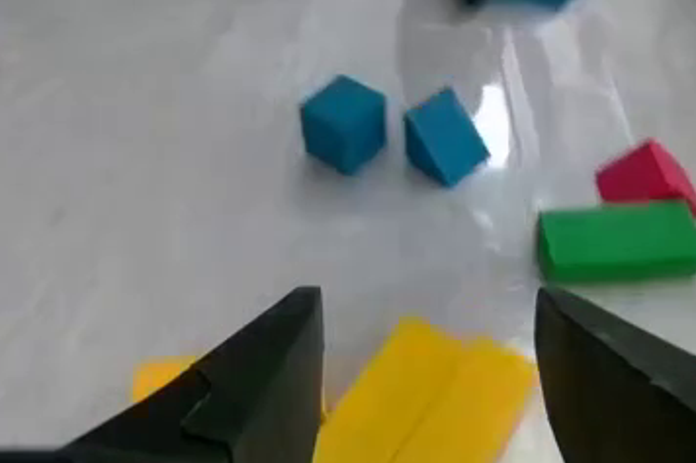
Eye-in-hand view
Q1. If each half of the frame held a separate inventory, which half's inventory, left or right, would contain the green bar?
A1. right

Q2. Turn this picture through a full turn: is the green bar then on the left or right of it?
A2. right

